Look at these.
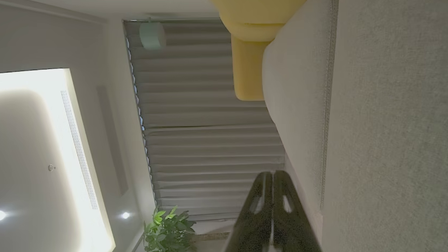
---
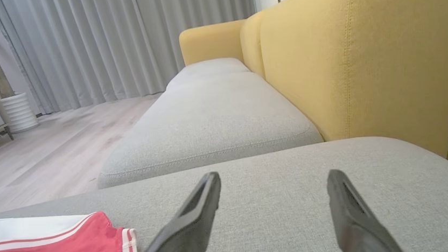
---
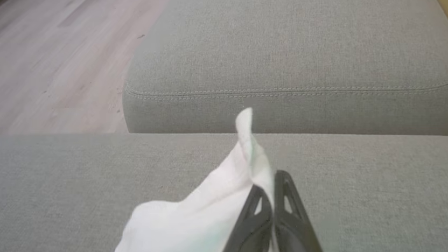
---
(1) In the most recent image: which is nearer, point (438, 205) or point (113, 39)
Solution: point (438, 205)
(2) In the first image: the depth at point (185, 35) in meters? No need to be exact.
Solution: 3.7 metres
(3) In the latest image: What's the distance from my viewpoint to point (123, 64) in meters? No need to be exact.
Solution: 1.2 metres
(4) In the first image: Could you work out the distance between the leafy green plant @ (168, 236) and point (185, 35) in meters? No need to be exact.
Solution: 2.6 metres
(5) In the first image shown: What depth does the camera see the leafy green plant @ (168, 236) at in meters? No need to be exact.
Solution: 3.4 metres
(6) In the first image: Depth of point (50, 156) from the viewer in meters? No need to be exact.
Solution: 2.8 metres
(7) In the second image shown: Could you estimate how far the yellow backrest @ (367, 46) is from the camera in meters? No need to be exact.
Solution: 0.5 metres
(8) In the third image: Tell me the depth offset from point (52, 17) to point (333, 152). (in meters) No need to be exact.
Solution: -1.5 metres
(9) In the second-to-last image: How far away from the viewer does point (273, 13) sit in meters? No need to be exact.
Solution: 1.3 metres
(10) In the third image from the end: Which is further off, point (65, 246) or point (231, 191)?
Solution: point (231, 191)
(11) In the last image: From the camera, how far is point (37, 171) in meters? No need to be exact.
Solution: 0.3 metres
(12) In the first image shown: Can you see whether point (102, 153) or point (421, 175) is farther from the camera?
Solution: point (102, 153)
